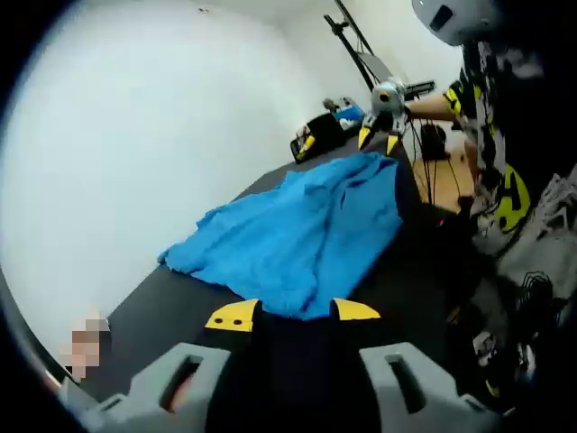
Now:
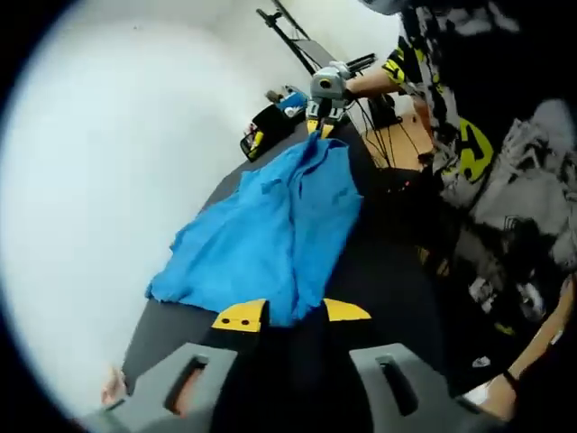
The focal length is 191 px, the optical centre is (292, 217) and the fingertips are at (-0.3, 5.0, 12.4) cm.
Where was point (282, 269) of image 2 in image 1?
[306, 268]
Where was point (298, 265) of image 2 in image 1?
[323, 269]
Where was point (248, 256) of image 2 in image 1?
[274, 249]
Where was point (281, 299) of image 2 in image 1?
[296, 296]
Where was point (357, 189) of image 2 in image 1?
[398, 211]
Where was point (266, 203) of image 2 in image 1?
[304, 205]
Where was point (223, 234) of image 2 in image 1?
[254, 223]
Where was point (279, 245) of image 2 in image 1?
[307, 246]
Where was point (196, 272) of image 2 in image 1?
[215, 252]
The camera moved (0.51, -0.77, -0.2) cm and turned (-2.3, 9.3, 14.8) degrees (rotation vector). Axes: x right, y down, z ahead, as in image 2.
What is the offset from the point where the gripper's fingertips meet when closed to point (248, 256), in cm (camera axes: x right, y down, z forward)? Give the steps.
In image 1: (274, 249)
Lens distortion: small
Without the rotation = (274, 249) rotated by (2.3, -9.3, -14.8) degrees = (251, 250)
Parallax in y = 250 − 256 = -6 px, too small to triangulate
Estimated depth ≈ 20.6 cm
Right of the camera ≈ -4.9 cm
Down from the camera ≈ 4.4 cm
Offset = (right, down, depth) − fingertips = (-4.9, 4.4, 20.6) − (-0.3, 5.0, 12.4) = (-4.6, -0.6, 8.2) cm
If I closed now, would that point be between the fingertips? no
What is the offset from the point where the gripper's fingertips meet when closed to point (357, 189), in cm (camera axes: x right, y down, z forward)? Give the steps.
In image 1: (398, 211)
Lens distortion: too large to triangulate
Estimated depth ≈ 19.8 cm
Right of the camera ≈ 7.0 cm
Down from the camera ≈ -2.9 cm
Offset = (right, down, depth) − fingertips = (7.0, -2.9, 19.8) − (-0.3, 5.0, 12.4) = (7.3, -7.9, 7.4) cm
If I closed now, would that point be between the fingertips? no
